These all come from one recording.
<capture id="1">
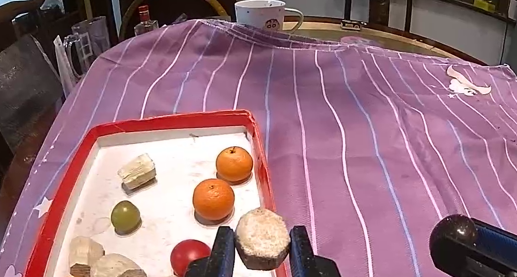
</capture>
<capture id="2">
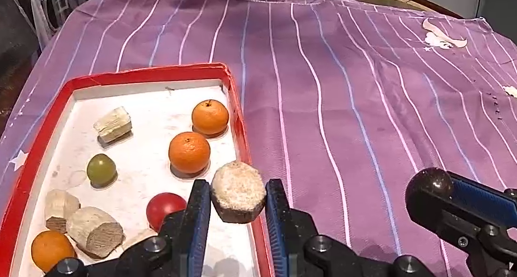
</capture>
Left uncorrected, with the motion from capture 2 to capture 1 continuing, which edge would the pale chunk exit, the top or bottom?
bottom
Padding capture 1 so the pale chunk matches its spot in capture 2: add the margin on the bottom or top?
bottom
